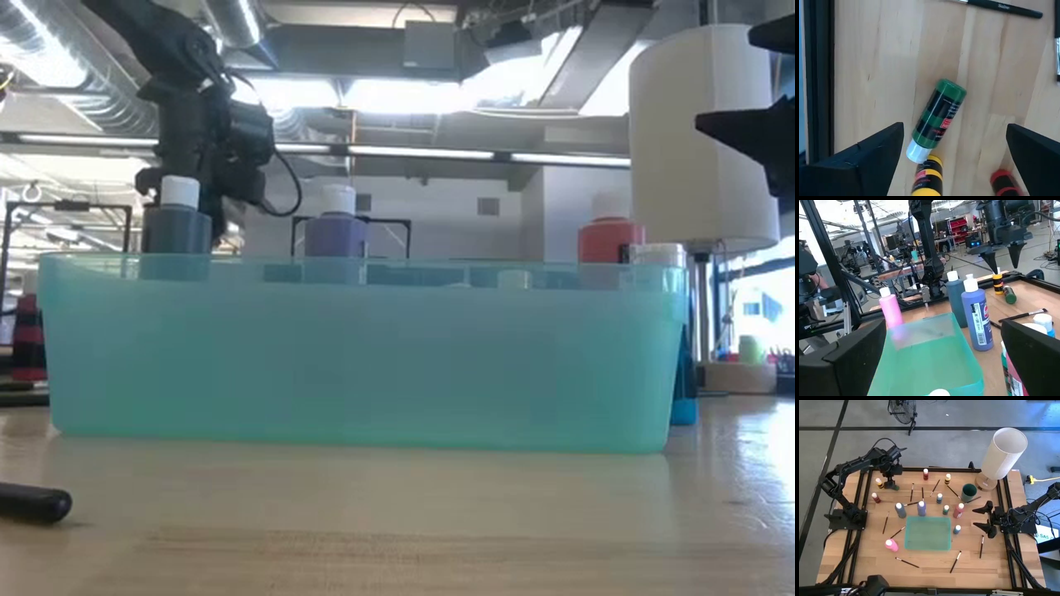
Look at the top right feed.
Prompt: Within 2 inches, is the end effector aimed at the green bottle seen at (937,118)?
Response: yes

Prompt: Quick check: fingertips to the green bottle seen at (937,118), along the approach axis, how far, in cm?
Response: 7 centimeters

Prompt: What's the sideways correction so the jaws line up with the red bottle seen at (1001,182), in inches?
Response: right 3 inches

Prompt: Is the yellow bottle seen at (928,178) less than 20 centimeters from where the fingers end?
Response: yes

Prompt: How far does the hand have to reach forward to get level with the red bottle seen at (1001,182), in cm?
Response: 7 centimeters

